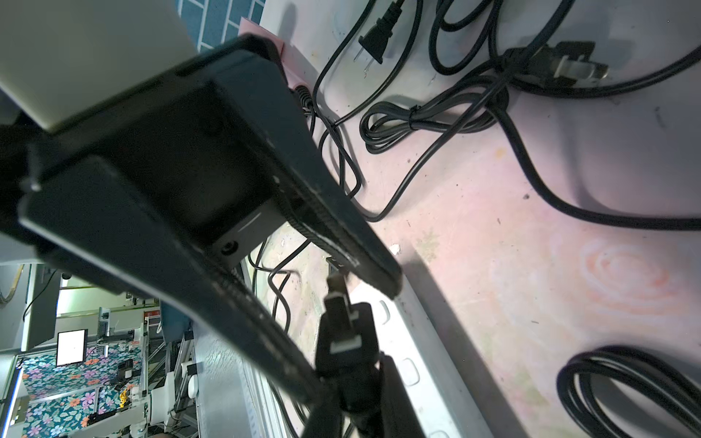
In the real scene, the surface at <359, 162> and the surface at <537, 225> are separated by 16.6 cm, point to point.
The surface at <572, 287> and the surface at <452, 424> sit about 9.8 cm from each other.
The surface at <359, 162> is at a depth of 26.1 cm.
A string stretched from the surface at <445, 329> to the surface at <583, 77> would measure 15.9 cm.
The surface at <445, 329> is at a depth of 18.2 cm.
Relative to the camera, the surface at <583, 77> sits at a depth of 12.2 cm.
